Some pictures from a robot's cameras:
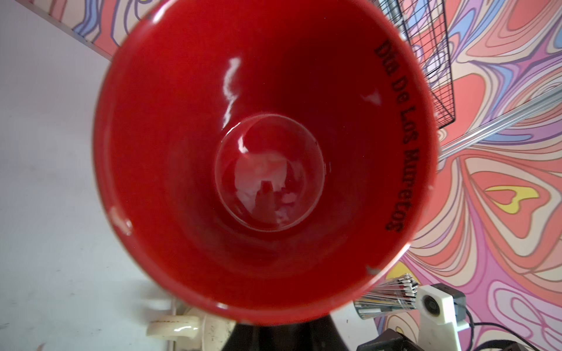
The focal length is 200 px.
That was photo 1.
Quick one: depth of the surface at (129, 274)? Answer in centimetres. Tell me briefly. 24.8 cm or so.
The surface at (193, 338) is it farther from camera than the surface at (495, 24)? no
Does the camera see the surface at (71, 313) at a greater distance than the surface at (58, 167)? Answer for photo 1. no
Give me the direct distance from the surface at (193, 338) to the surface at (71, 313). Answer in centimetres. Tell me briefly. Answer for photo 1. approx 12.5 cm
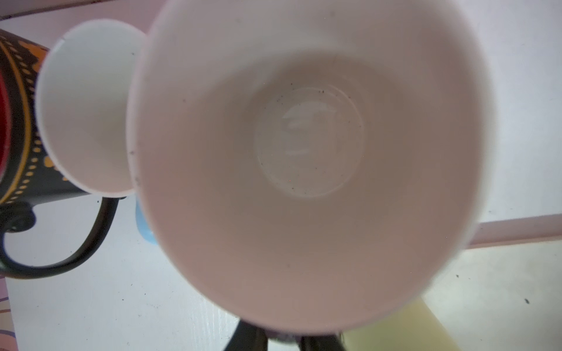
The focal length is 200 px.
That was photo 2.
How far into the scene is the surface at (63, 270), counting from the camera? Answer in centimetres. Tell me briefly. Approximately 15.2 cm.
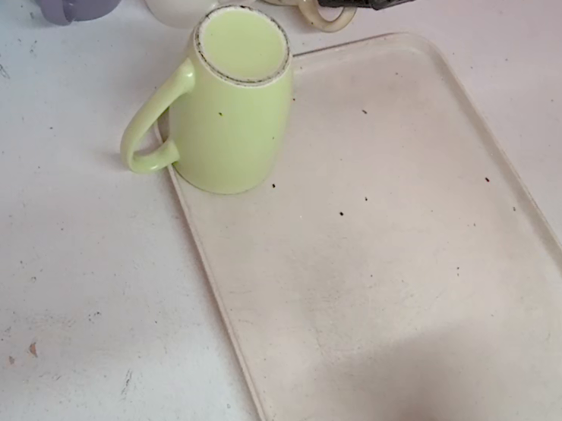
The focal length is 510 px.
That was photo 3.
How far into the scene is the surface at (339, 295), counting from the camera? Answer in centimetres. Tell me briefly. Close to 36.1 cm.
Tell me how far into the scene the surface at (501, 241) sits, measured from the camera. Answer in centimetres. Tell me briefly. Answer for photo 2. Close to 17.6 cm.
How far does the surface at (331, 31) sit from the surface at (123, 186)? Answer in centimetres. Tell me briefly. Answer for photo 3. 21.9 cm
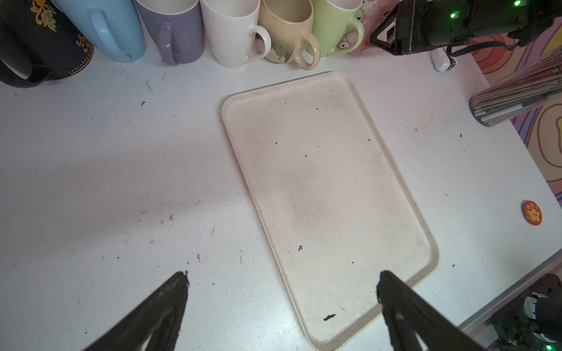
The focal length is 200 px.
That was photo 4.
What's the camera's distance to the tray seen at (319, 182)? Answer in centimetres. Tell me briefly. It's roughly 33.2 cm from the lens.
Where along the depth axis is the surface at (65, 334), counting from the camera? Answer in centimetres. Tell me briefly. It's 21.7 cm away.
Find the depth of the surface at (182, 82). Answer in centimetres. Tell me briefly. I'd say 32.6 cm.
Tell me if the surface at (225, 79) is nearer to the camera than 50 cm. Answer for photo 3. yes
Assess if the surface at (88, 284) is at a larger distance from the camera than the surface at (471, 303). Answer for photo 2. yes
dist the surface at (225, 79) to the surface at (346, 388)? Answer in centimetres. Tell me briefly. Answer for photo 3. About 20.0 cm, straight-line.
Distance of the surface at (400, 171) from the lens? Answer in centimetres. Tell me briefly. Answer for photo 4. It's 36.5 cm away.
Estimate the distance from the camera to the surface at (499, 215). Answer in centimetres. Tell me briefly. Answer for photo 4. Estimated at 40.8 cm.
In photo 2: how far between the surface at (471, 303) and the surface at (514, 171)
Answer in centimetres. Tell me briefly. About 12.1 cm.
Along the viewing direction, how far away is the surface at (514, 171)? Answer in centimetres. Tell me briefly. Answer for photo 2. Its depth is about 17.3 cm.
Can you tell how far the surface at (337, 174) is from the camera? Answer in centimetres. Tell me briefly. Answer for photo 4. Somewhere near 34.5 cm.
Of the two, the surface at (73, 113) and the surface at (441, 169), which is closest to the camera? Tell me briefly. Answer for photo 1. I'd say the surface at (73, 113).
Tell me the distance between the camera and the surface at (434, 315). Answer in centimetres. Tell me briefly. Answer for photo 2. I'd say 18.8 cm.
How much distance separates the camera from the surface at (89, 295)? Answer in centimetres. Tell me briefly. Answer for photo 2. Roughly 23.6 cm from the viewpoint.
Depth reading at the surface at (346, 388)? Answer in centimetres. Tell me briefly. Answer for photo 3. Approximately 33.6 cm.
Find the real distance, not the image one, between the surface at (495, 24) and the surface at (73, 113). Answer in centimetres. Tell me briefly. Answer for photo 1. ~89.7 cm
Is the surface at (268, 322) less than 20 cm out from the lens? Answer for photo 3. no
